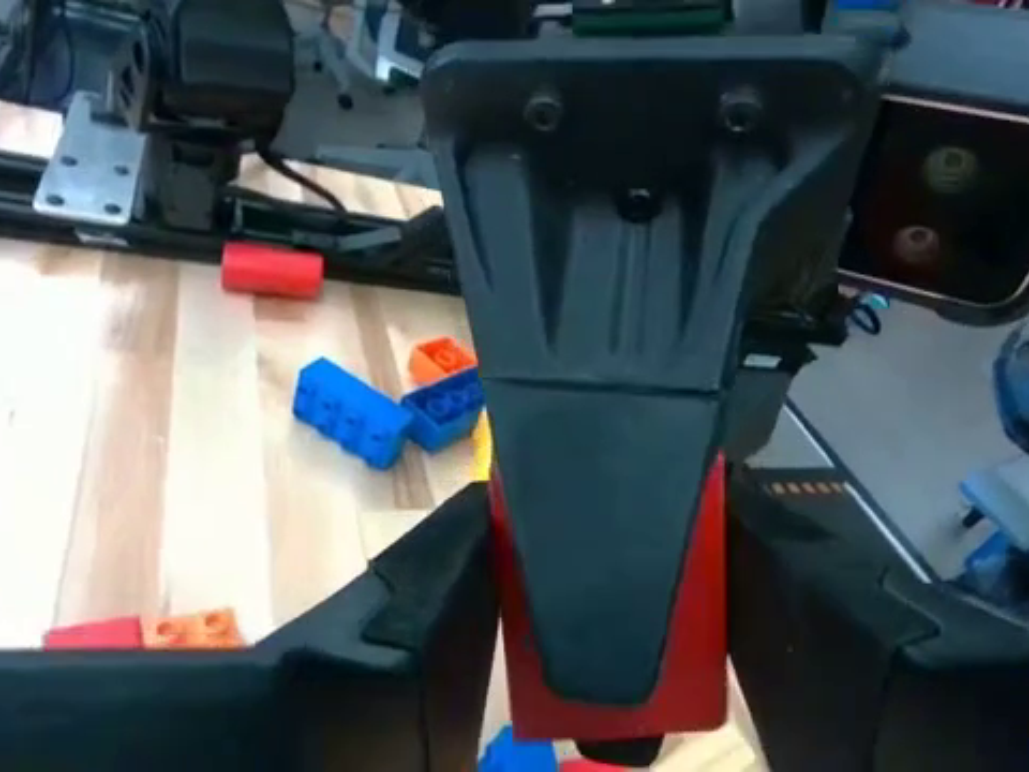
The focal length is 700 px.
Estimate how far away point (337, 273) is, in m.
0.509
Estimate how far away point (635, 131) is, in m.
0.091
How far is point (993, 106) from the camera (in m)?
0.119
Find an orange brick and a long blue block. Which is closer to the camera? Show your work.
Orange brick: pixel (198, 631), depth ≈ 25.9 cm
Long blue block: pixel (341, 406), depth ≈ 37.6 cm
Compare the depths: 25.9 < 37.6
Answer: orange brick
